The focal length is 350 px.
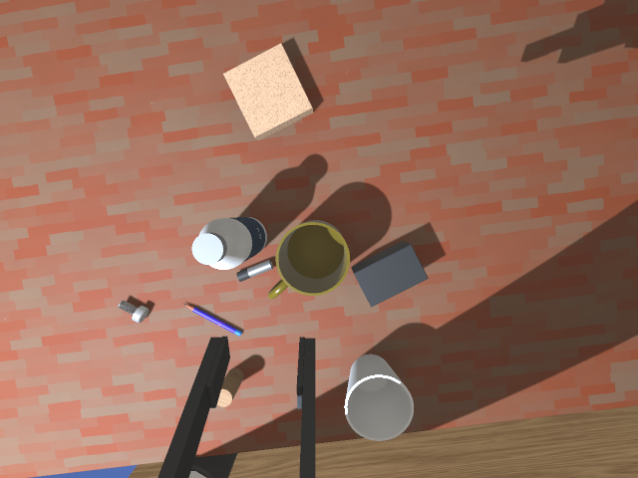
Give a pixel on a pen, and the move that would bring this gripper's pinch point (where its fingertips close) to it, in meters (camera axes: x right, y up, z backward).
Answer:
[214,320], offset (-0.127, -0.073, -0.360)

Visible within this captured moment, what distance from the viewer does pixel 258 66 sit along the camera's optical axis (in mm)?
451

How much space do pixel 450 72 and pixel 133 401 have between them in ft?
2.136

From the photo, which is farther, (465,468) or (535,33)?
(465,468)

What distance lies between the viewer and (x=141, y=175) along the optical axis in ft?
1.613

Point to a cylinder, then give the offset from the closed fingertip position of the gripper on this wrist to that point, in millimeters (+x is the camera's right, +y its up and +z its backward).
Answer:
(230, 386), offset (-95, -152, -322)

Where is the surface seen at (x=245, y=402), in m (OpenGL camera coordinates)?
(-0.108, -0.241, -0.514)

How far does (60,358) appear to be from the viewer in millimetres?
516

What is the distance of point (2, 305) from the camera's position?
0.512 metres

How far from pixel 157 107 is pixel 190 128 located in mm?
55

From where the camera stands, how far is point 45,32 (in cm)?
48.0

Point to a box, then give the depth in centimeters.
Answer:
(389,273), 44.2 centimeters

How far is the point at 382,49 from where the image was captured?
0.470m

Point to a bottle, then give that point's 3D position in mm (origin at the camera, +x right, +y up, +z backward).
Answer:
[229,242], at (-90, -4, -353)

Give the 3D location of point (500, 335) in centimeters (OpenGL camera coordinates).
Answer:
(25.8, -13.6, -49.6)

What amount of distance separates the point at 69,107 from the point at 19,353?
367 millimetres

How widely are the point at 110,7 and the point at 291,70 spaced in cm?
26.8

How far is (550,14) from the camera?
1.510ft

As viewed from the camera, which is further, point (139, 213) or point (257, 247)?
point (139, 213)

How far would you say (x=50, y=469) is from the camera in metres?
0.530

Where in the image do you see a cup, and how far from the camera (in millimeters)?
[377, 399], 485 millimeters

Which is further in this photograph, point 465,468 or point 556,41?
point 465,468

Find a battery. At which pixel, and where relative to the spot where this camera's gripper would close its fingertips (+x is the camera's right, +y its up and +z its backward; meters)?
[254,270], offset (-0.068, -0.001, -0.346)
